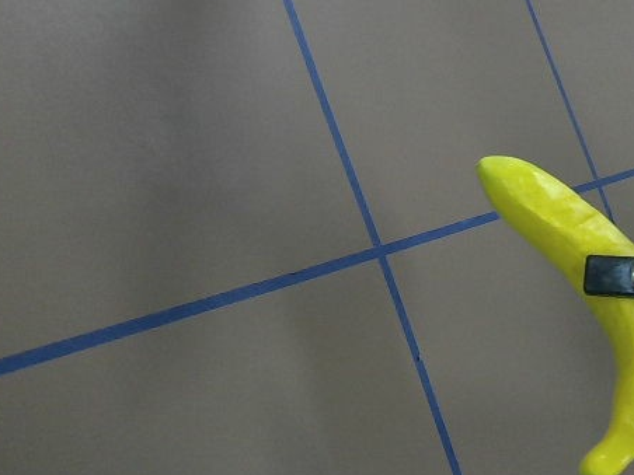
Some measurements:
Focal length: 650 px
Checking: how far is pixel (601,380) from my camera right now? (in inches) 28.4 in or so.
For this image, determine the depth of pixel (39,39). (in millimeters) Roughly 475 mm from the viewpoint.
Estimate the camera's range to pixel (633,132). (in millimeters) That's 917 mm.
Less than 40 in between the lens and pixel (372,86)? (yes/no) yes
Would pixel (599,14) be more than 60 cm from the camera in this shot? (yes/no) yes
